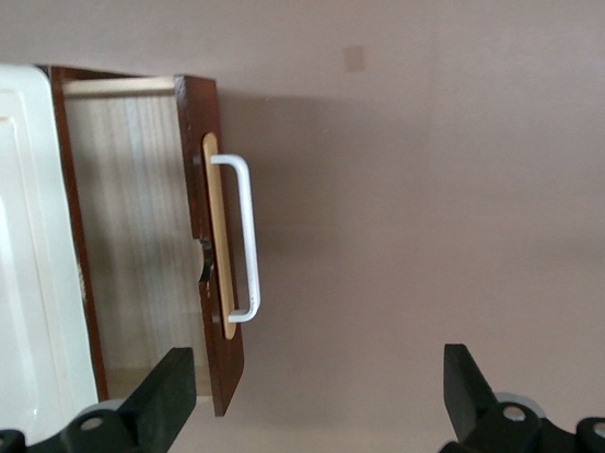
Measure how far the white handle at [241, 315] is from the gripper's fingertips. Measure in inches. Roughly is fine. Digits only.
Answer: 12
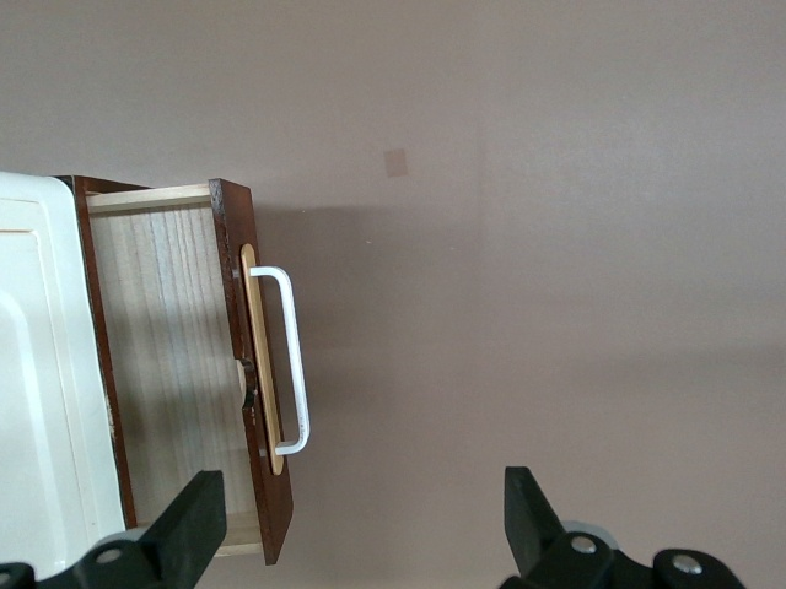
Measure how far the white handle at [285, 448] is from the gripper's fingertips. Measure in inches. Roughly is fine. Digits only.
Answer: 11
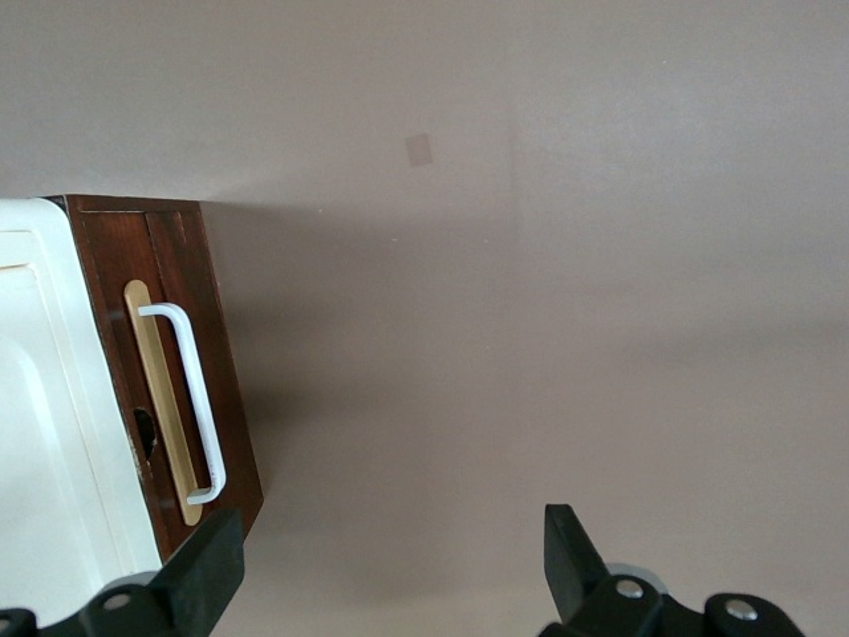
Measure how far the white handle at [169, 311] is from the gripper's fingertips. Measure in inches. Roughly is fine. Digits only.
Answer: 12
